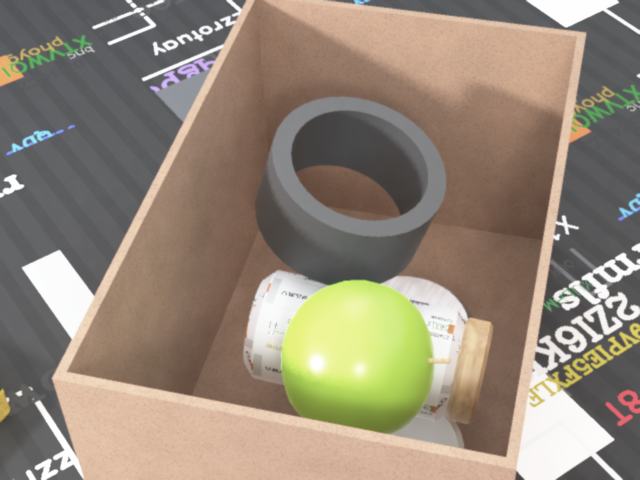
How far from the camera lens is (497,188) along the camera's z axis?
29.89 inches

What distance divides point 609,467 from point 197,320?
0.252 metres

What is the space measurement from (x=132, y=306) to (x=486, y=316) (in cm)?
25.8

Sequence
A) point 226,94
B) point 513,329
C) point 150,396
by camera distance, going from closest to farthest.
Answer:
point 150,396, point 226,94, point 513,329

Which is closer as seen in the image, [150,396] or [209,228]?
[150,396]

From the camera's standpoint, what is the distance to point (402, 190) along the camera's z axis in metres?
0.665

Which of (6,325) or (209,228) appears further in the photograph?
(6,325)

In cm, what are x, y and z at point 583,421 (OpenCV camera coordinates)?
(15.5, 10.7, 68.3)

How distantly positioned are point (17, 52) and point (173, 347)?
1.327ft

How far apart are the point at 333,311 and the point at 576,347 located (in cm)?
23.8

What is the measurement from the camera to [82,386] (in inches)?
19.68

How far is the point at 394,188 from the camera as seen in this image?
0.672 meters

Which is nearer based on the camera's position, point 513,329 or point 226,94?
point 226,94

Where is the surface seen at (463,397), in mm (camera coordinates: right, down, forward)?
(75, 82, 605)

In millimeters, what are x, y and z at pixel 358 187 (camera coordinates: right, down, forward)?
(26, -36, 790)

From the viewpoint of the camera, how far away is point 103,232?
31.60 inches

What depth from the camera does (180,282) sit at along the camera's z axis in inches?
25.28

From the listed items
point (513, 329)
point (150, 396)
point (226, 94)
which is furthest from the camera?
point (513, 329)

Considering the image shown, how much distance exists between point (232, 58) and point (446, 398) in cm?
22.9

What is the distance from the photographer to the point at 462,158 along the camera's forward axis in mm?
748

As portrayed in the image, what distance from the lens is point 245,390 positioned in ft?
2.301

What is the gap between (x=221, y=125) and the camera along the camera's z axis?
671 mm

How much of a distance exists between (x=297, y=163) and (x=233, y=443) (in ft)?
0.690
